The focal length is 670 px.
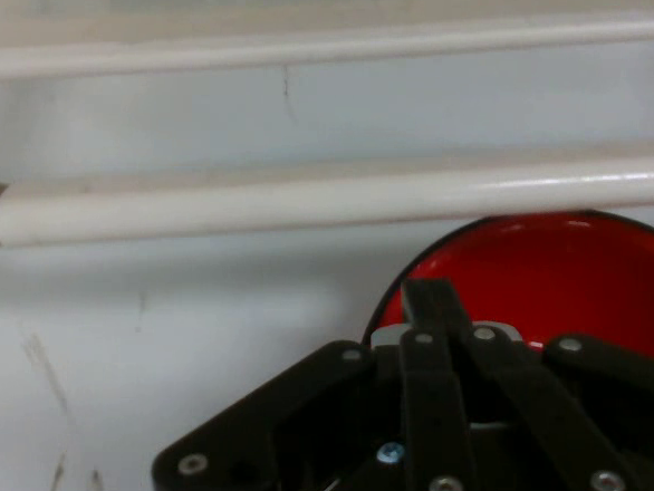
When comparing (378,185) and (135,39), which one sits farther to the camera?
(378,185)

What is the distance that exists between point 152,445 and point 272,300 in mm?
77

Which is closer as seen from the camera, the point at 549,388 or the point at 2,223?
the point at 549,388

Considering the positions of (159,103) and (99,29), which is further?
(159,103)

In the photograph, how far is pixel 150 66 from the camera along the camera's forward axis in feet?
0.491

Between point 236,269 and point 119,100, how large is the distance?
116 millimetres

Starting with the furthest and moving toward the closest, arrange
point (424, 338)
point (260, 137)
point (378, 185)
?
point (260, 137) > point (378, 185) > point (424, 338)

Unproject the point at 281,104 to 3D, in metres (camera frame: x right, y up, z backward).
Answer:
(-0.023, 0.073, -0.347)

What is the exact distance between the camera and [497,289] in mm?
256

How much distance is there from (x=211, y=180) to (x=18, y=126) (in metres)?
0.204

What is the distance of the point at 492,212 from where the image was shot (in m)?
0.186

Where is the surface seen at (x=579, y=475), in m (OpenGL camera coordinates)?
(0.035, -0.032, -0.095)

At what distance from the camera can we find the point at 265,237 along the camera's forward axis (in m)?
0.313

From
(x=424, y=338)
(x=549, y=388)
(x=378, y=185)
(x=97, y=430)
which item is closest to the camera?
(x=549, y=388)

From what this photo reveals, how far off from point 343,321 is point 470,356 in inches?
6.27

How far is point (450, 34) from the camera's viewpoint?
0.487ft

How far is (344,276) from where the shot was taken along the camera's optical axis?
304mm

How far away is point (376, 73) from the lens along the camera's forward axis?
0.355 metres

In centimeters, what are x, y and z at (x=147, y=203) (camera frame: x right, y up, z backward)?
(-4.9, 1.2, -18.5)

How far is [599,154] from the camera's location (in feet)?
0.597

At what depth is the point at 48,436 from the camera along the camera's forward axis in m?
0.275

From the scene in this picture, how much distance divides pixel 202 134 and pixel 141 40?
0.622 feet
